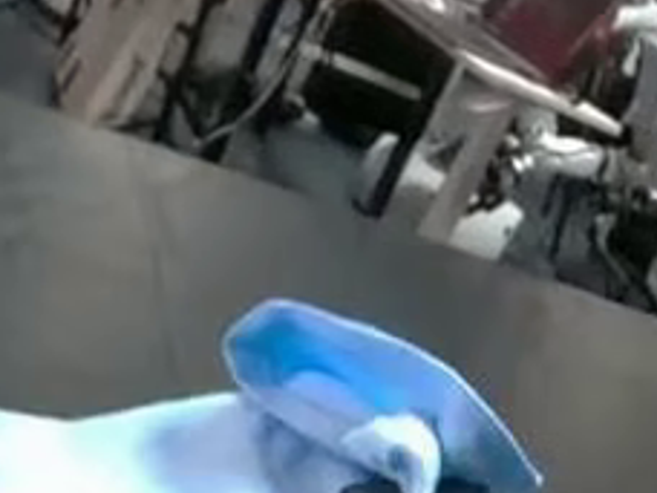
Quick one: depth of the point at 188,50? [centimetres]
Estimated at 224.5 cm.

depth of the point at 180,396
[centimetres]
About 38.0 cm.

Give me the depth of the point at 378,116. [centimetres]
I'd estimate 408.5 cm.

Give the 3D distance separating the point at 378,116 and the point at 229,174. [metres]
Roughly 3.518 m.

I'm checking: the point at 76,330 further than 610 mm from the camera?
nope

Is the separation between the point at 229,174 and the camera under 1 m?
yep

